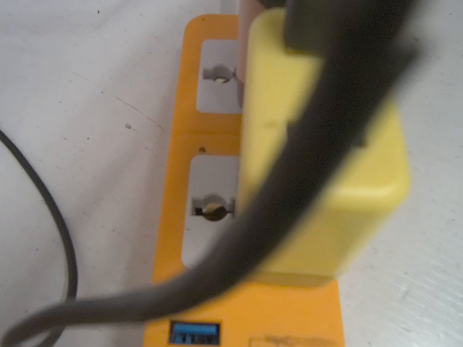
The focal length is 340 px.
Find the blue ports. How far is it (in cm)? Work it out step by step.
Location: (193, 333)
Opposite edges: (169, 332), (219, 334)
Size in pixels = sqrt((219 - 169)**2 + (334 - 332)**2) = 50 px
Physical size ~ 1.4 cm
Distance from the camera = focal length * physical size / size in pixels = 340 * 1.4 / 50 = 9.5 cm
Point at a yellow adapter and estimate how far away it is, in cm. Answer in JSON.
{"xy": [345, 210], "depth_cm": 6.5}
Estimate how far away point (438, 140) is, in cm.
15.5
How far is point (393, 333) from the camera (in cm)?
11.9
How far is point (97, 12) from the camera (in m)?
0.197
